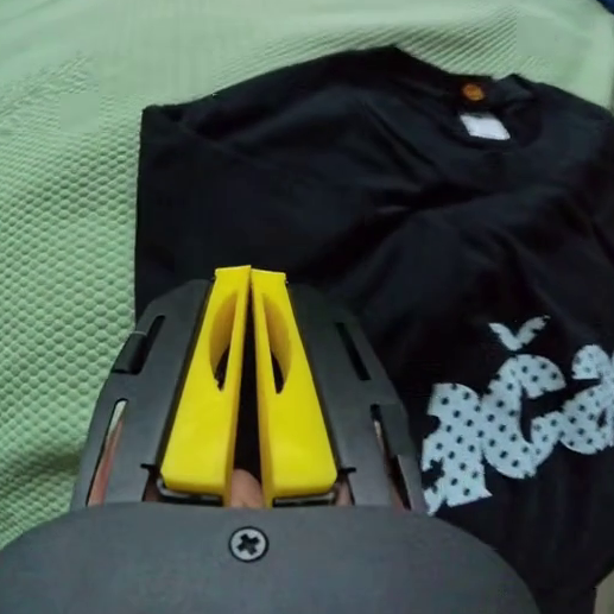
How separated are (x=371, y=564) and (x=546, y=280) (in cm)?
26.8

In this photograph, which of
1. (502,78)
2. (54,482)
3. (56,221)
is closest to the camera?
(54,482)

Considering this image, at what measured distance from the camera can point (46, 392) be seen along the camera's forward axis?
170 millimetres

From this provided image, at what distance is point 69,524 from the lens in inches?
1.66

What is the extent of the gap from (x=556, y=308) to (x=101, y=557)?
0.31 m

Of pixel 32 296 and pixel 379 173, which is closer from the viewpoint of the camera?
pixel 32 296

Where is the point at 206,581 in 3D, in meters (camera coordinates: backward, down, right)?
(-0.042, 0.045, -0.014)

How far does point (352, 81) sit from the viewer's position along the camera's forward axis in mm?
260

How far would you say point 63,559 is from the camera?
0.04 meters

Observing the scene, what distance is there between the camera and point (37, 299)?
7.03 inches

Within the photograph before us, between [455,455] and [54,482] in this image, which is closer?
[54,482]

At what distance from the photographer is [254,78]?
0.781 ft

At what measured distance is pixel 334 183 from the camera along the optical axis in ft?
0.77

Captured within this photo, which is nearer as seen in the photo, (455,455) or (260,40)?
(455,455)

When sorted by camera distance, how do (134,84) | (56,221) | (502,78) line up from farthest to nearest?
(502,78) > (134,84) > (56,221)

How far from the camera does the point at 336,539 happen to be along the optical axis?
0.05 metres

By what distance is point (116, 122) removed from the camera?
0.704 feet

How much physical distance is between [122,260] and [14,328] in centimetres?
9.4

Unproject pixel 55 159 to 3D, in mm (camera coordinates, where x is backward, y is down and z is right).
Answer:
(-199, -118, -197)

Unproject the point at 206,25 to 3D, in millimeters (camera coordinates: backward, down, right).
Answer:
(-256, -288, -92)

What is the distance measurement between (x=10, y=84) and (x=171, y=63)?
20.4cm

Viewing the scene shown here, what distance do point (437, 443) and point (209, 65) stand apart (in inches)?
13.91

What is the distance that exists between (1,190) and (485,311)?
390 mm
